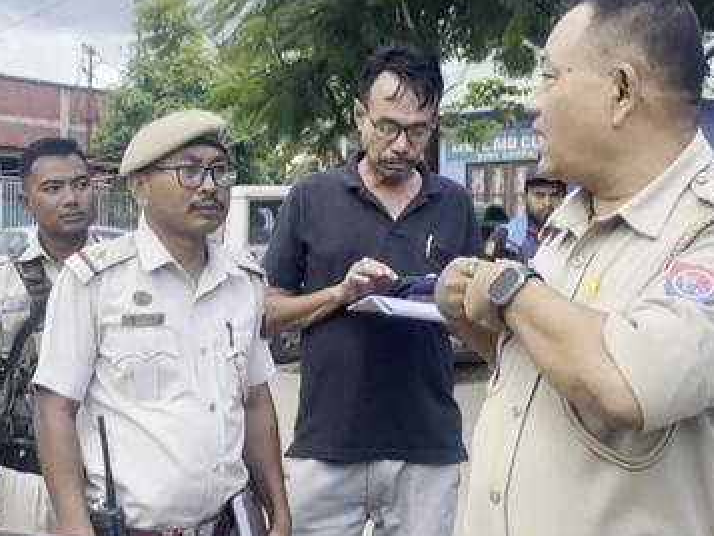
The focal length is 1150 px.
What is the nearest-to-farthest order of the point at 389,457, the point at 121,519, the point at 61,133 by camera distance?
the point at 121,519 < the point at 389,457 < the point at 61,133

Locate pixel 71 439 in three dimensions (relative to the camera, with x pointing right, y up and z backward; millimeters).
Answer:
(-668, -400, -2645)

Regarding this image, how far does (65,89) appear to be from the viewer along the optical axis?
106ft

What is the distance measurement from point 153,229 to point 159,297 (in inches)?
7.4

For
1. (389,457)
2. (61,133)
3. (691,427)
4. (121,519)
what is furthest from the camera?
(61,133)

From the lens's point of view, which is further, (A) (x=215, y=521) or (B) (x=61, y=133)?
(B) (x=61, y=133)

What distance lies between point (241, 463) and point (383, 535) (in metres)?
0.61

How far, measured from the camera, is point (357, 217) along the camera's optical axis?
3235mm

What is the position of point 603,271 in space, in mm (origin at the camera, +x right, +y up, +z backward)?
(401, -5, -1931)

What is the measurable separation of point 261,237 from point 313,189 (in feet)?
27.6

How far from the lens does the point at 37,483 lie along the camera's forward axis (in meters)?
3.09

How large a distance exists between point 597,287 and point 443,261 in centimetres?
121

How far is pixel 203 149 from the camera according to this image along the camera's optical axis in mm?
2831

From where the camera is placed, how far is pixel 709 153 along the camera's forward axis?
1.94 meters

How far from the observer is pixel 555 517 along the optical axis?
1.84 meters

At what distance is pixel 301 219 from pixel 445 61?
14.7 feet

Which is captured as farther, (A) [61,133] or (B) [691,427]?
(A) [61,133]

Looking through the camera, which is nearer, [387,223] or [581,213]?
[581,213]

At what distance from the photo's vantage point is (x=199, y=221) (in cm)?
281

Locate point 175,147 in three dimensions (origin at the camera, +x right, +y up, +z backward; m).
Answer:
(-0.44, 0.29, -2.79)

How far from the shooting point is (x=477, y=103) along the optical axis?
11.6 metres

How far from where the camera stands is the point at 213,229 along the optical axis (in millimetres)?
2868

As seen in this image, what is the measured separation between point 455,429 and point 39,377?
1.19 meters
